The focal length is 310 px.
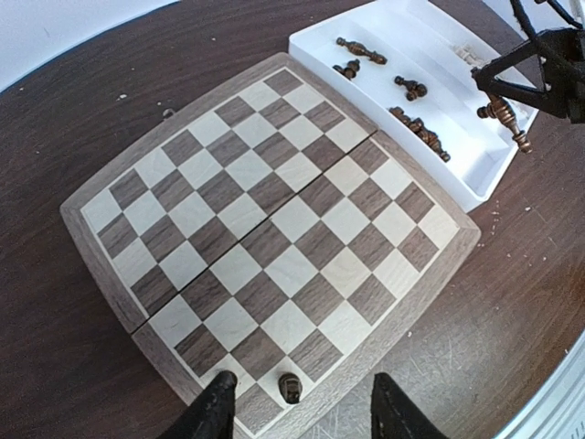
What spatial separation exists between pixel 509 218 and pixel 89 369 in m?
0.46

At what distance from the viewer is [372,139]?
27.8 centimetres

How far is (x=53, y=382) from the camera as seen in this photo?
20.0 centimetres

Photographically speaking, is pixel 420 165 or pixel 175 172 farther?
pixel 420 165

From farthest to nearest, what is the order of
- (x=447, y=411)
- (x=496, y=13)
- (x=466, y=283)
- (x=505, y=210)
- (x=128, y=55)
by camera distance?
(x=496, y=13)
(x=128, y=55)
(x=505, y=210)
(x=466, y=283)
(x=447, y=411)

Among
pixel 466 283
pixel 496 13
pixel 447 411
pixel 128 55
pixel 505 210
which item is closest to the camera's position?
pixel 447 411

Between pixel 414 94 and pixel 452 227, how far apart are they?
0.559ft

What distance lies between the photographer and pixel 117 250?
0.733ft

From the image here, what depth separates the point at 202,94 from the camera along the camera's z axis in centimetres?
30.9

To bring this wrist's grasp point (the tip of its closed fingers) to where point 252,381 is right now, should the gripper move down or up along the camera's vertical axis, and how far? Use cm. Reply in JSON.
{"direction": "down", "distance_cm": 5.9}

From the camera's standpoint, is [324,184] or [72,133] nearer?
[324,184]

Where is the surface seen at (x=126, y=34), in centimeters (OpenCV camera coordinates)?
(-25.5, -28.4, 34.0)

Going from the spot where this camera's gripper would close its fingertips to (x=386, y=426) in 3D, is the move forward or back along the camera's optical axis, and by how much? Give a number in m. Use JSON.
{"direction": "back", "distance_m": 0.019}

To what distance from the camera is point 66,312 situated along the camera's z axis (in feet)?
0.73

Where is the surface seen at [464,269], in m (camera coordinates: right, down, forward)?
(0.163, 0.040, 0.274)

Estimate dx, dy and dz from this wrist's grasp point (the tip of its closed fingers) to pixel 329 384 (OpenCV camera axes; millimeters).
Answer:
(21, 63, 116)

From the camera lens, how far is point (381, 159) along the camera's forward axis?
272mm

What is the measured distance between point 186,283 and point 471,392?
276mm

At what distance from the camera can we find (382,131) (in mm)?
283

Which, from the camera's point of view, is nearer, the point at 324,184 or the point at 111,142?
the point at 324,184

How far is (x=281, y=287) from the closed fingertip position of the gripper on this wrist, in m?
0.14

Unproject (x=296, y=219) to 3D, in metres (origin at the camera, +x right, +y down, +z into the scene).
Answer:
(-0.003, -0.008, 0.246)

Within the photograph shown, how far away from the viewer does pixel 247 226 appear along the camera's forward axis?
240 millimetres

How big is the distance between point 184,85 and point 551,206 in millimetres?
486

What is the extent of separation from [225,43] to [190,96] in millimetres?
100

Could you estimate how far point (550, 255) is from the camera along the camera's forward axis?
29.1 centimetres

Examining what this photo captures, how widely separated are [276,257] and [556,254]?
0.34 meters
